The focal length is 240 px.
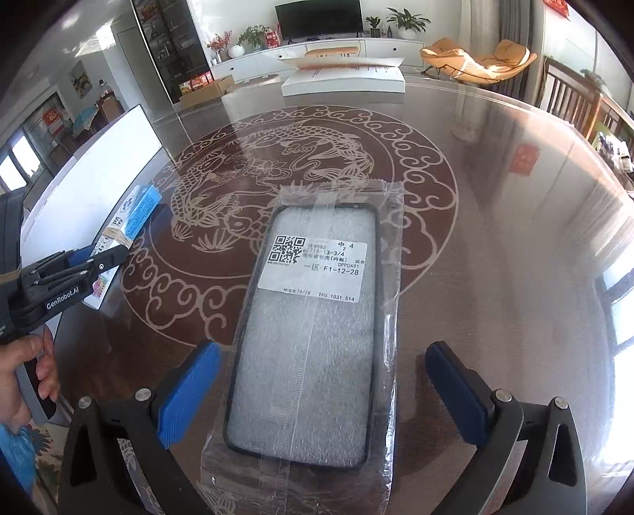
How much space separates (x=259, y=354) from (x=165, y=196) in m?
0.22

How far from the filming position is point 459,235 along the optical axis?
0.490 ft

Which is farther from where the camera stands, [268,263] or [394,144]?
[394,144]

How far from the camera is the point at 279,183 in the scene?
20.1cm

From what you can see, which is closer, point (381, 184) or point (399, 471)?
point (399, 471)

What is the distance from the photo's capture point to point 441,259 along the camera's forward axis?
0.468 feet

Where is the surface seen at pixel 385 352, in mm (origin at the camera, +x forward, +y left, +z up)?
(120, -34, -42)

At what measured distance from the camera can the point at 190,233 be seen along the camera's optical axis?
0.614 ft

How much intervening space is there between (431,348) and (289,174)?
0.586 ft

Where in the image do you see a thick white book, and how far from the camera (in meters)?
[345,77], 0.294 meters

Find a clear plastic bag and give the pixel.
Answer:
(313, 337)

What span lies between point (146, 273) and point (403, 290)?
0.668ft

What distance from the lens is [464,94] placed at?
11.45 inches

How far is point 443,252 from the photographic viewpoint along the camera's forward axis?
145 mm

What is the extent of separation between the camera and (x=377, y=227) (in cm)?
16.0

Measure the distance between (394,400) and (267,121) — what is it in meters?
0.34

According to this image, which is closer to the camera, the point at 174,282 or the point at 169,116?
the point at 174,282

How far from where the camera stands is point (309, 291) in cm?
14.2

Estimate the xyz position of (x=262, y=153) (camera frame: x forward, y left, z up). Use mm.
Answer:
(233, 62, 126)
